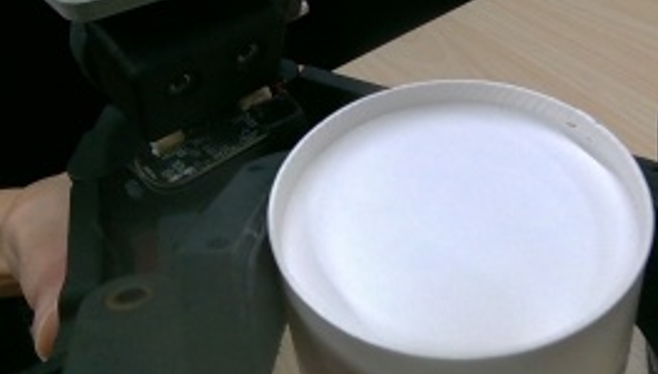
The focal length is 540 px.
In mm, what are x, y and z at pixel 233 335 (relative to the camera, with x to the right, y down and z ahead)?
(-12, 19, 72)

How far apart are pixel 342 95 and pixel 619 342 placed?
0.112m

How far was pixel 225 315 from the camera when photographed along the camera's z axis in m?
0.072

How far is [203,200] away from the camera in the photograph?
0.473 feet

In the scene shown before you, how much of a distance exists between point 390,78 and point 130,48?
32.8 cm

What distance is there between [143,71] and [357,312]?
84 mm

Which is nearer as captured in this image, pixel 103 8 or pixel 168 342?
pixel 168 342

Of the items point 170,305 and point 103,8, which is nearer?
point 170,305

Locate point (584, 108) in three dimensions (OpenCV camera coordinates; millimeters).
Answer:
(163, -50, 324)

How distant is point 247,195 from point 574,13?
40.7cm

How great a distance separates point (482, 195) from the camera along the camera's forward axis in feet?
0.261

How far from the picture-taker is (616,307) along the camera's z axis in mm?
65

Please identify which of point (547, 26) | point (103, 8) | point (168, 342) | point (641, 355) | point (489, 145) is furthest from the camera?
point (547, 26)

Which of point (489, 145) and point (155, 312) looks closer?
point (155, 312)

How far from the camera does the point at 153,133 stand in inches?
5.71

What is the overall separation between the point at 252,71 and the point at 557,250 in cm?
10.3

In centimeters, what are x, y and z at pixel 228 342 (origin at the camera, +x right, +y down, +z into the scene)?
(-1.2, 1.9, 7.2)

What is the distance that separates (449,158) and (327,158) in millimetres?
20

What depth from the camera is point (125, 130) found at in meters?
0.157

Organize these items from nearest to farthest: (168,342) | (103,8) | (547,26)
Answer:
(168,342), (103,8), (547,26)

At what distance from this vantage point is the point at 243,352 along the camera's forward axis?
0.072m

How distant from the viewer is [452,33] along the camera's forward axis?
0.453 meters

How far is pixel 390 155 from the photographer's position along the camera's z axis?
0.087 m
